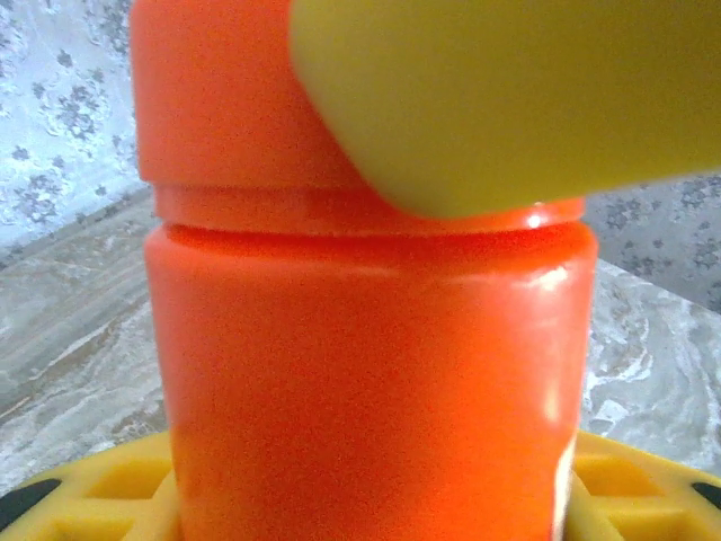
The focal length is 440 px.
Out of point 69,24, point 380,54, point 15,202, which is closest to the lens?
point 380,54

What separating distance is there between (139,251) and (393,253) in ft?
1.427

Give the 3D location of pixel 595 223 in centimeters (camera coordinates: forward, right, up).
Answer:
(61.1, 31.9, 6.6)

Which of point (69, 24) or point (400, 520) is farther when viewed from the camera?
point (69, 24)

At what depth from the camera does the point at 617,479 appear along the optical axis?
70mm

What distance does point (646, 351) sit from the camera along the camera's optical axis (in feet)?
1.480

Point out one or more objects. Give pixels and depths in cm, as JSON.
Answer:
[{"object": "orange bottle", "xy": [361, 373], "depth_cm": 4.6}]

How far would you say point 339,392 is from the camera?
0.152 feet

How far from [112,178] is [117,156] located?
0.025m

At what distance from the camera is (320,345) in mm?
45

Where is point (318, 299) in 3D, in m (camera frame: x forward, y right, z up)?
(0.044, -0.005, -0.003)

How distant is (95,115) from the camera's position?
408mm

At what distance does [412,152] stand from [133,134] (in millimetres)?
498

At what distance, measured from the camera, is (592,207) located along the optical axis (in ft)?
1.978

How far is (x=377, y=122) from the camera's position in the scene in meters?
0.040

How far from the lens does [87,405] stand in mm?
308

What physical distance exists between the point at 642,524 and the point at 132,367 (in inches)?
13.88

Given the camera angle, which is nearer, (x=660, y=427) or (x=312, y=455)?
(x=312, y=455)
